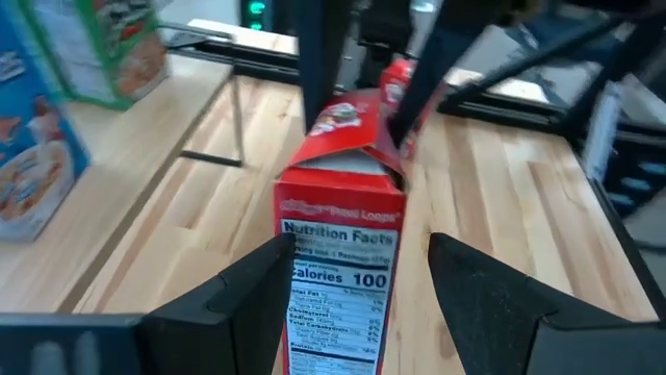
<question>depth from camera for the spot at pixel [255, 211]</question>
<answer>41.4 cm or so.</answer>
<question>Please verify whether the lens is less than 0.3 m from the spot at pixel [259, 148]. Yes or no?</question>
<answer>no</answer>
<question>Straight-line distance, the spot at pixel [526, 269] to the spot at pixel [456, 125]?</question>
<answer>Approximately 27.9 cm.</answer>
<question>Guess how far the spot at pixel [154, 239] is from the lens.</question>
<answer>The depth is 37.1 cm.</answer>
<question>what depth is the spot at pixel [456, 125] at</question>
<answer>Roughly 59.0 cm.</answer>
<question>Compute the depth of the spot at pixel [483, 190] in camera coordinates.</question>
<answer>The spot at pixel [483, 190] sits about 49.0 cm away.</answer>
